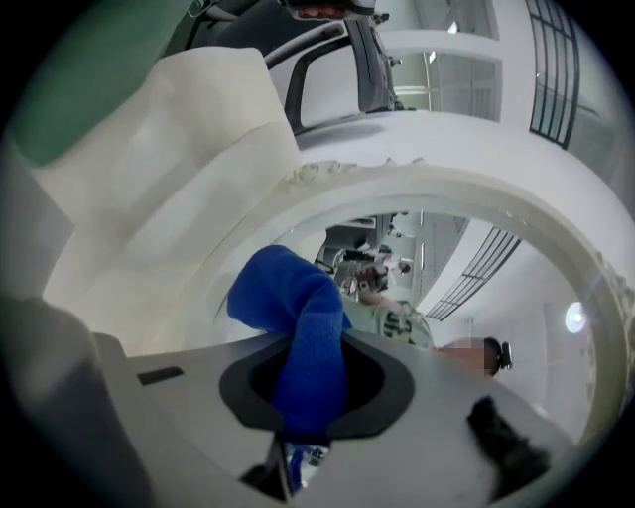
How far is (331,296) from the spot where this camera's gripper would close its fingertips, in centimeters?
3.0

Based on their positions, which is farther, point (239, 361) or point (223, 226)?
point (223, 226)

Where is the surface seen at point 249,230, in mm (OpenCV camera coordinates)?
(-104, -35, 213)

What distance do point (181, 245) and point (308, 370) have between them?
0.27 m

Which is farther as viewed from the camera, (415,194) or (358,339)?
(415,194)

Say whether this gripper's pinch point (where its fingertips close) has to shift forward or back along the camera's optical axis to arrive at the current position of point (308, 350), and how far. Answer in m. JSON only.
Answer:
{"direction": "back", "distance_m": 0.032}

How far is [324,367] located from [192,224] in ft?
0.91

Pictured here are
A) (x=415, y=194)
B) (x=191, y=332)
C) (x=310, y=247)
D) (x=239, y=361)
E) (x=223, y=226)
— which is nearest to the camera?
(x=239, y=361)

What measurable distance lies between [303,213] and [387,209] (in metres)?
0.14

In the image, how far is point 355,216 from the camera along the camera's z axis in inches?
9.98

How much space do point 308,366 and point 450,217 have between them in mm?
3904

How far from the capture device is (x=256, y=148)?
273 mm

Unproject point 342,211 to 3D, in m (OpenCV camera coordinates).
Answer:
(0.040, -0.071, 0.246)

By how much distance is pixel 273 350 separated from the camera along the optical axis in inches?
2.90

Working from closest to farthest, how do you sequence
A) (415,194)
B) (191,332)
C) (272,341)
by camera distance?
(272,341) < (191,332) < (415,194)

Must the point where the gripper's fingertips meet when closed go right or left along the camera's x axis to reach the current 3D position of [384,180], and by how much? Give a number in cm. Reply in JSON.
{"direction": "right", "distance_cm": 10.8}

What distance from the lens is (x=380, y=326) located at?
1.569ft

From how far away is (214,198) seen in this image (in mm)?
231

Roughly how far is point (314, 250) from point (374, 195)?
0.54 m

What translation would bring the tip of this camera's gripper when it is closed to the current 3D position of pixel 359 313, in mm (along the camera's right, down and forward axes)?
(161, 171, 434)

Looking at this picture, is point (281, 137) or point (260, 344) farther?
point (281, 137)

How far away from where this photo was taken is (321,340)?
0.08 metres

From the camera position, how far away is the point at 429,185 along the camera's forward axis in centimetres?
19.0

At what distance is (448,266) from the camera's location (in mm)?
2686

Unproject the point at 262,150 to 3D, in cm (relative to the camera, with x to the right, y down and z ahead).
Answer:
(-12.7, -23.4, 28.8)

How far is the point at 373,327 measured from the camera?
1.591 feet

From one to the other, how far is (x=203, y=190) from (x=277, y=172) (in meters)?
0.18
